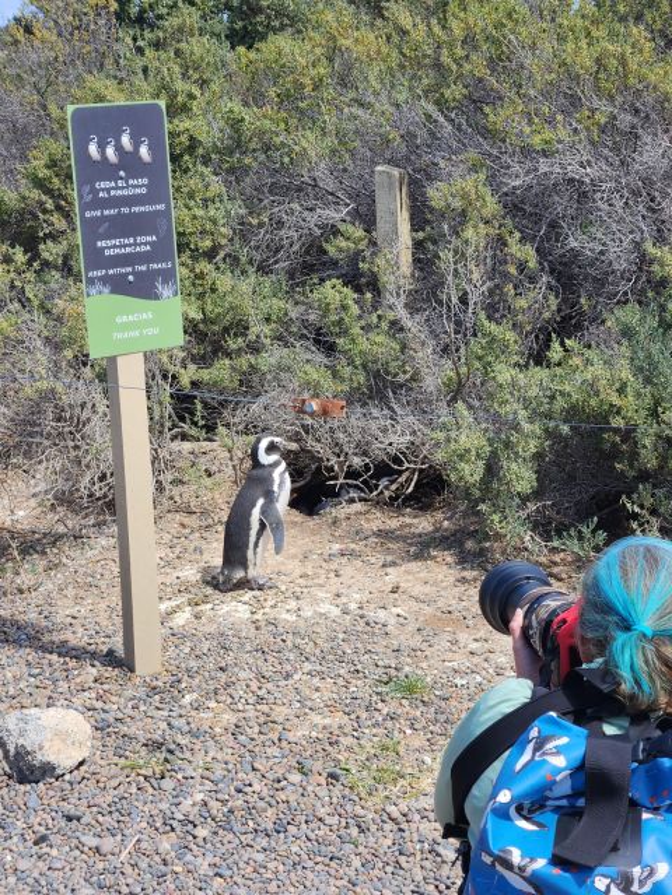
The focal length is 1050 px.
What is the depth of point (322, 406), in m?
5.195
